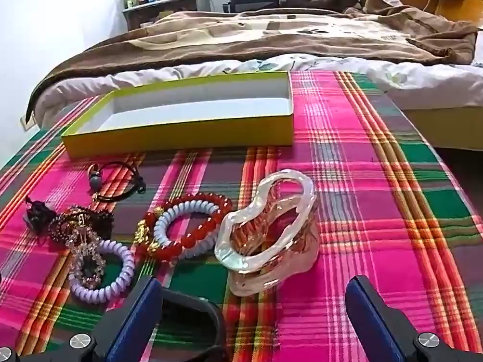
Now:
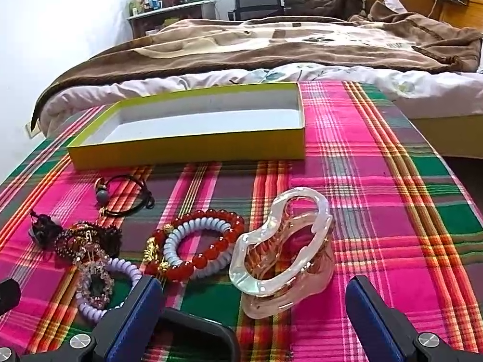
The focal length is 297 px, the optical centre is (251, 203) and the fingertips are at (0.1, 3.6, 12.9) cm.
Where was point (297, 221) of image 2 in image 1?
[283, 203]
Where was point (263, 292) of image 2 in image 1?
[246, 268]
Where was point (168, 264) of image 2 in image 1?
[158, 244]
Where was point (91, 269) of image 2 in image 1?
[83, 250]
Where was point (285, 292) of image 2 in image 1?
[270, 269]
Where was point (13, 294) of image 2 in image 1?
out of view
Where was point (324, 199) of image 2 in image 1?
[310, 182]
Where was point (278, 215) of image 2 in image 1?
[264, 196]
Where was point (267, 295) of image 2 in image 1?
[252, 271]
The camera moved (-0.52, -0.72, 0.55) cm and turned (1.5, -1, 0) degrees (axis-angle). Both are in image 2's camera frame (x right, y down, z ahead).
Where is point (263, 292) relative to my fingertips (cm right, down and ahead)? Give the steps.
In image 1: (246, 268)
Lens distortion: too large to triangulate
Depth ~ 14.1 cm
Right of the camera ~ 0.6 cm
Down from the camera ~ 4.4 cm
From the fingertips = (right, down, depth) - fingertips = (0.6, 4.4, 14.1) - (0.1, 3.6, 12.9) = (0.5, 0.8, 1.2) cm
Would the fingertips close on that exact spot? maybe
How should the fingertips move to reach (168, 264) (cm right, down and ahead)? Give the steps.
In image 1: (158, 244)
Lens distortion: small
Without the rotation = (158, 244) rotated by (-1.5, 1, 0) degrees = (163, 252)
Disparity in y = 252 - 264 = -12 px
Pixels from centre = 252 - 203 = 49 px
Depth = (focal length * move down - pixels from centre * move ahead) / disparity = (297 * (-0.72) - 49 * 0.55) / (-12) = (-213.84 - 26.95) / (-12) = -240.79 / (-12) = 20.1 cm
Right of the camera ~ -5.9 cm
Down from the camera ~ 4.2 cm
From the fingertips = (right, down, depth) - fingertips = (-5.9, 4.2, 20.1) - (0.1, 3.6, 12.9) = (-6.0, 0.6, 7.2) cm
Would the fingertips close on that exact spot? no
